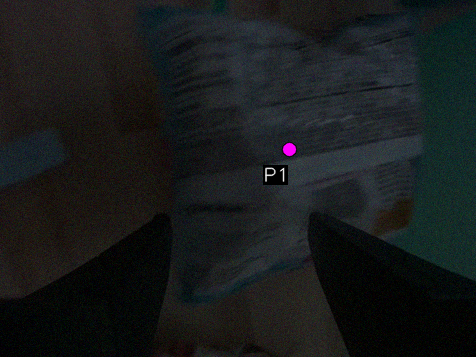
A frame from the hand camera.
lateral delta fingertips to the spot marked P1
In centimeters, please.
1.4 cm to the right
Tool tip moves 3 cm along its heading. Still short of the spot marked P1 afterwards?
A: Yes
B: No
B
